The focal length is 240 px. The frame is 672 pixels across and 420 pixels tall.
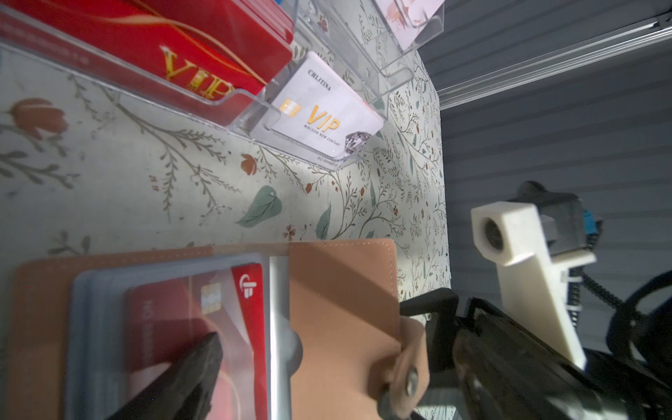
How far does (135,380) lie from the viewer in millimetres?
80

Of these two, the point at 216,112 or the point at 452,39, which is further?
the point at 452,39

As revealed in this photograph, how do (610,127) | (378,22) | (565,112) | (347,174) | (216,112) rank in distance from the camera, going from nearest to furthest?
1. (216,112)
2. (378,22)
3. (347,174)
4. (610,127)
5. (565,112)

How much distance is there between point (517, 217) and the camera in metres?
0.128

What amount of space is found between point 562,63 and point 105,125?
0.808m

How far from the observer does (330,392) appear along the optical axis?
12.4 centimetres

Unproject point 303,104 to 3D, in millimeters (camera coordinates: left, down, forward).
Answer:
(18, -56, 135)

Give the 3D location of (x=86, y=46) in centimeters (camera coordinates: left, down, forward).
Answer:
(8.2, -5.0, 7.7)

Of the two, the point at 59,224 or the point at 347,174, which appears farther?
the point at 347,174

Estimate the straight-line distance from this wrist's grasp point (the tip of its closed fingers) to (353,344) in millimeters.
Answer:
36

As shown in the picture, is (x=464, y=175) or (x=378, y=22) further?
(x=464, y=175)

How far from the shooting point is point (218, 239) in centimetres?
12.2

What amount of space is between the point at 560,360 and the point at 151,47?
8.99 inches

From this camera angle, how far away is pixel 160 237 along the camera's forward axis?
0.102 metres

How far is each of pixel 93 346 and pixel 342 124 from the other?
15.3 cm

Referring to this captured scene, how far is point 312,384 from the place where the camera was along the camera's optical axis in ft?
0.410

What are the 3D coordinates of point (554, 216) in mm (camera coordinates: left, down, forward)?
(-119, 3, 128)

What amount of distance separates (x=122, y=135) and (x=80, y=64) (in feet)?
0.076

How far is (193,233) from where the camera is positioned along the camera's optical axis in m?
0.113

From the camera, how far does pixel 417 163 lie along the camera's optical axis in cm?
42.9

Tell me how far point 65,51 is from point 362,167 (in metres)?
0.213

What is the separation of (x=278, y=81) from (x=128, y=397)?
131 mm

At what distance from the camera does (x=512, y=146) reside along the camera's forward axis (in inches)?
23.19

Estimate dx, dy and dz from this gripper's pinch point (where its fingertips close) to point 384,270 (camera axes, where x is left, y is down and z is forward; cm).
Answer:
(-2.7, -2.0, 3.5)

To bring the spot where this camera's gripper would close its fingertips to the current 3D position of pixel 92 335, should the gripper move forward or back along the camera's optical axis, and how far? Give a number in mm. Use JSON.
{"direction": "back", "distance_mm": 18}

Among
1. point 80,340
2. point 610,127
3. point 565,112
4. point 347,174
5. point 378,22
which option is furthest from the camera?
point 565,112

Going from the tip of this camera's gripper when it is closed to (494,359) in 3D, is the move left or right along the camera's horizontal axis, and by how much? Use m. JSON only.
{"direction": "right", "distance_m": 0.052}
